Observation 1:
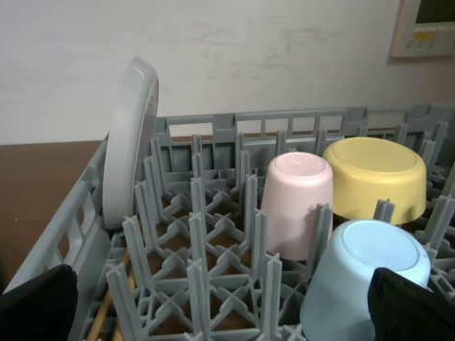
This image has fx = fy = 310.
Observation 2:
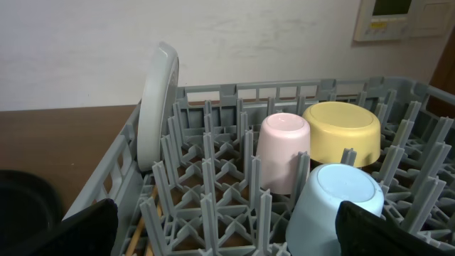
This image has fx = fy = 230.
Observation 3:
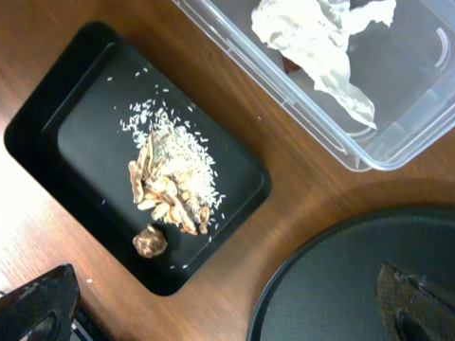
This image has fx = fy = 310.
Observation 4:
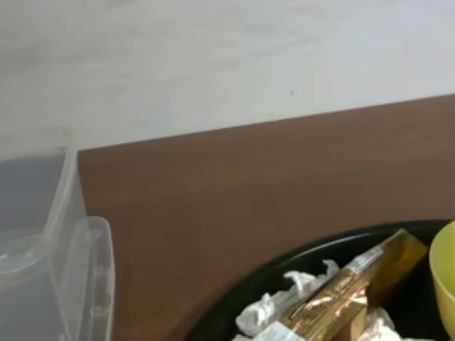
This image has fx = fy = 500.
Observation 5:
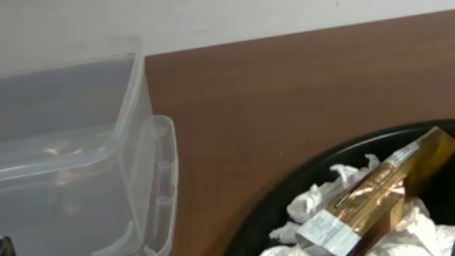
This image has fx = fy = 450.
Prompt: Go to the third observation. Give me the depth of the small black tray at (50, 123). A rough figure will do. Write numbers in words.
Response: three hundred eighty-six millimetres

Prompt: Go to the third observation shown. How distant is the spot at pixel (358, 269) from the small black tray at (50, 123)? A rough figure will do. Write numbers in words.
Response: four hundred seven millimetres

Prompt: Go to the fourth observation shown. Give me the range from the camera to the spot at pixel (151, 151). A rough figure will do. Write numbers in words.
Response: five hundred seventy-one millimetres

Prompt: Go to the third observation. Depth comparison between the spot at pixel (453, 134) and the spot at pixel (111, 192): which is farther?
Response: the spot at pixel (111, 192)

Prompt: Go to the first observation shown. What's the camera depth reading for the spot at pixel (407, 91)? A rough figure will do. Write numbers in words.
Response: five hundred eighty-six millimetres

